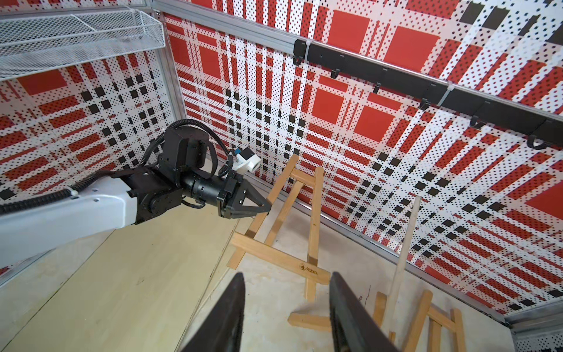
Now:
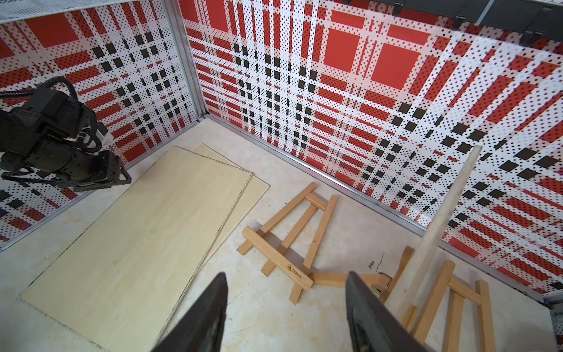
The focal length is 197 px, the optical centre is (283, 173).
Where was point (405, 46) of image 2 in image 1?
[382, 109]
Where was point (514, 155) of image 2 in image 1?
[472, 200]
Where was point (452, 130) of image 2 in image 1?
[423, 177]
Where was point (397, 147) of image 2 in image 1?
[377, 187]
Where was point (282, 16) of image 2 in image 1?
[274, 73]
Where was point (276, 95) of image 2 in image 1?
[266, 136]
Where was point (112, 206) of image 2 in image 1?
[93, 254]
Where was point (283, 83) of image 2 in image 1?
[273, 126]
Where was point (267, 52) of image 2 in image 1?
[258, 99]
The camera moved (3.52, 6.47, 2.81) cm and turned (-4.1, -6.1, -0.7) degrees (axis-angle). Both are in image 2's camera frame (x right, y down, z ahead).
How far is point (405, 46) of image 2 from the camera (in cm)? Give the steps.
Match in image 1: (382, 109)
Lens distortion: small, but non-square pixels can throw off triangulation
Estimated depth ≈ 36.7 cm
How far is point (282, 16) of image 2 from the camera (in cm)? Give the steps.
Match in image 1: (274, 73)
Lens distortion: small, but non-square pixels can throw off triangulation
Estimated depth ≈ 45.2 cm
